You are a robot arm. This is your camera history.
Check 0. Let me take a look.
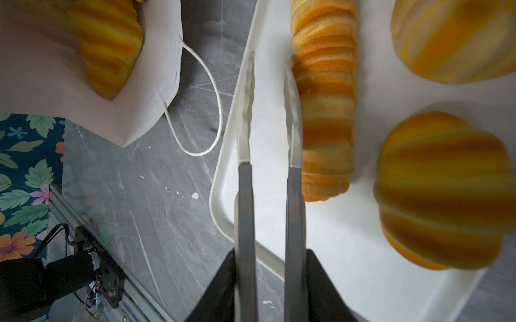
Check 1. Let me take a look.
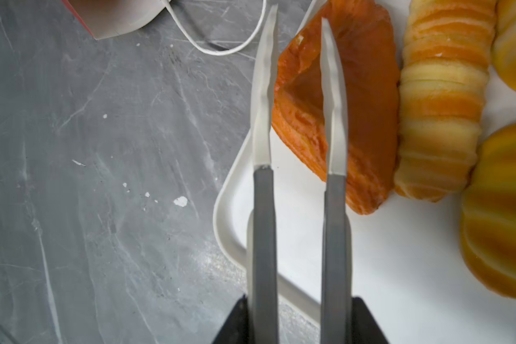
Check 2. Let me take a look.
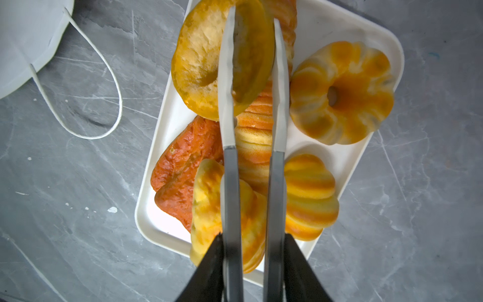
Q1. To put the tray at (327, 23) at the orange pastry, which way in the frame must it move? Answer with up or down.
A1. down

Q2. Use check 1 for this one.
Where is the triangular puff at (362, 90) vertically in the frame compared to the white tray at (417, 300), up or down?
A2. up

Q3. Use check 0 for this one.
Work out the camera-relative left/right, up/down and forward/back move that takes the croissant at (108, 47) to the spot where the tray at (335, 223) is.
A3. right: 25.8 centimeters / down: 18.2 centimeters / back: 6.2 centimeters

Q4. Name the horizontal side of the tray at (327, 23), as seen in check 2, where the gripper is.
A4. left

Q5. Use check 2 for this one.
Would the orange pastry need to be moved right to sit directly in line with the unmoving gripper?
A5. no

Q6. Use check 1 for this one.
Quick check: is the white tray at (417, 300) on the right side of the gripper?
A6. yes

